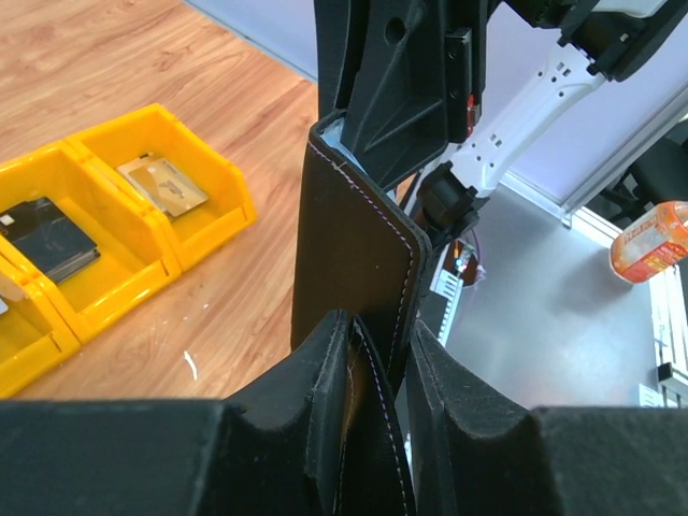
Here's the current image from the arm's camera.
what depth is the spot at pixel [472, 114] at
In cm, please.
Approximately 21.6 cm.

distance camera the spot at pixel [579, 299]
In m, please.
It's about 0.778 m away.

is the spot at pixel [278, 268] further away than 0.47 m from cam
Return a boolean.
true

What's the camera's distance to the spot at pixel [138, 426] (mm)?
Around 35 mm.

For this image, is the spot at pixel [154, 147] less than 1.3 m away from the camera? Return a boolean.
true

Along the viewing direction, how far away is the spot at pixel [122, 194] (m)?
It's 0.497 m away.

